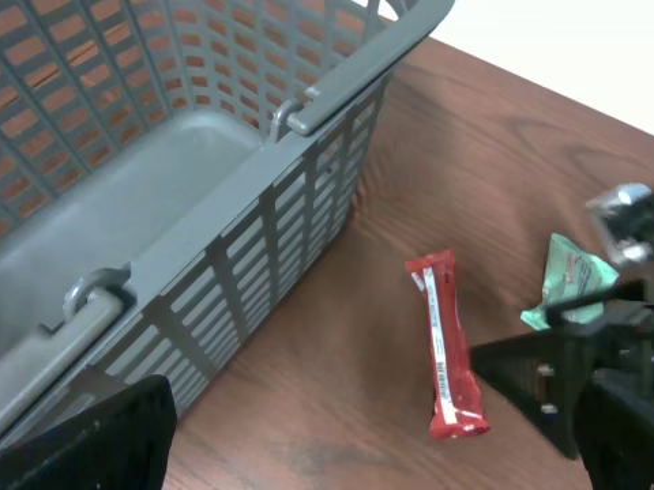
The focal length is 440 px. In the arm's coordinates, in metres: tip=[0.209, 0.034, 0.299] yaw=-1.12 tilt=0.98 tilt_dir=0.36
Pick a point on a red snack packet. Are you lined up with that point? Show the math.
Red snack packet: pixel (457, 421)
Going straight down, the gripper lands at: (321, 469)
Error right in the image ≈ 0.112 m
Error up in the image ≈ 0.038 m
Image right, in the arm's axes = (cos(yaw), sin(yaw)) = (cos(-1.12), sin(-1.12)) = (0.436, -0.900)
Image up, in the arm's axes = (-sin(yaw), cos(yaw)) = (0.900, 0.436)
Move = error right * image right + error up * image up = 0.112 * (0.436, -0.900) + 0.038 * (0.900, 0.436) = (0.083, -0.084) m
Target = tip + move = (0.209, 0.034) + (0.083, -0.084) = (0.292, -0.050) m
Distance to move = sqrt(0.083^2 + (-0.084)^2) = 0.118 m
Lined up (within 0.02 m)? 0.118 >= 0.02, so no
